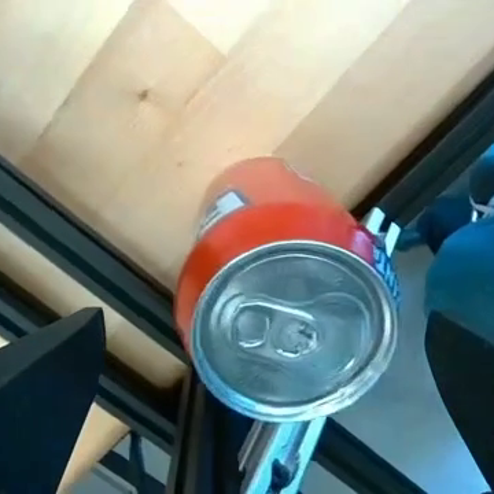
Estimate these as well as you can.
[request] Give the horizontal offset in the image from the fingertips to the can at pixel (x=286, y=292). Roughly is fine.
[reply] Roughly 1 cm right.
